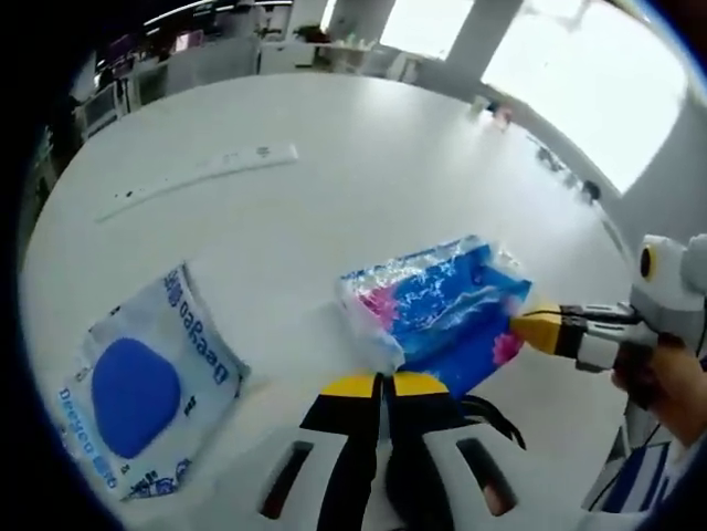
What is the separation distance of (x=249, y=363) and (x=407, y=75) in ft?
9.43

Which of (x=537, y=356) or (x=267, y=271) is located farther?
(x=537, y=356)

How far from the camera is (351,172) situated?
0.26 metres

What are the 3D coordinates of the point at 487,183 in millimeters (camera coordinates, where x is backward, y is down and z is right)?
(-353, -153, 192)

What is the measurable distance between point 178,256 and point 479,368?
25.1cm

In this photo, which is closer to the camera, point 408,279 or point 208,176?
point 408,279

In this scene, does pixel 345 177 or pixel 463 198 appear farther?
pixel 463 198

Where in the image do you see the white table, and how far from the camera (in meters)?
(365, 178), 0.257 meters

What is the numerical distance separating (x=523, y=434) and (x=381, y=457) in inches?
5.21

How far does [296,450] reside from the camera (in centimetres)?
5.3

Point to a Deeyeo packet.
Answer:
[149, 382]

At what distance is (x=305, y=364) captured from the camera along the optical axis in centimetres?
13.9

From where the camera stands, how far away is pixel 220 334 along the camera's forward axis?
108mm

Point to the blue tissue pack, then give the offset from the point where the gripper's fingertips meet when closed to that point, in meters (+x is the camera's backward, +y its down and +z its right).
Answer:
(442,310), offset (-0.017, -0.027, 0.044)

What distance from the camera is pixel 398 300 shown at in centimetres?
13.9

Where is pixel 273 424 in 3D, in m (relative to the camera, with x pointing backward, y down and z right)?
(-0.111, 0.093, -0.063)

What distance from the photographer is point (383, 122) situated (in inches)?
14.92

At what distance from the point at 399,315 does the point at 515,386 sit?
139mm

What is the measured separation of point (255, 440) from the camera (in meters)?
0.10

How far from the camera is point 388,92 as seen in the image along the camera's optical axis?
0.55 meters
